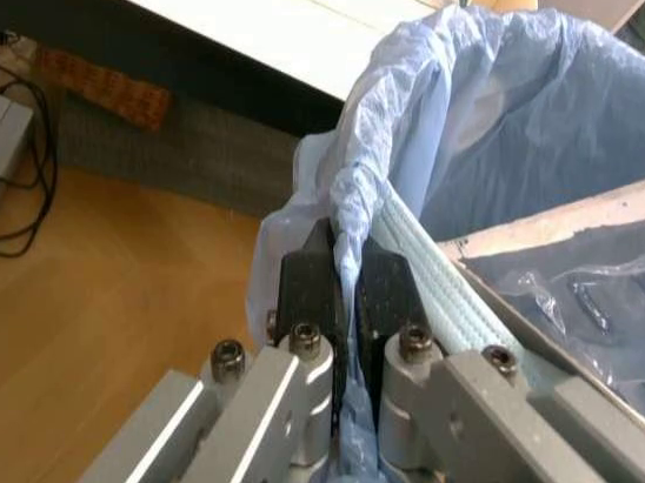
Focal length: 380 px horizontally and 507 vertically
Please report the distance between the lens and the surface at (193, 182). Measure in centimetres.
110.8 cm
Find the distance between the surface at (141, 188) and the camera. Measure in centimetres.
105.8 cm
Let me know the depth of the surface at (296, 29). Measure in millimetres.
266 mm
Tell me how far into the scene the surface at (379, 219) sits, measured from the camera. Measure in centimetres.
13.4 cm
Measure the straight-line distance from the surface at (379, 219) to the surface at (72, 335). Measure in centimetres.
89.1 cm
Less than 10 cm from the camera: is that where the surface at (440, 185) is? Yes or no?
No
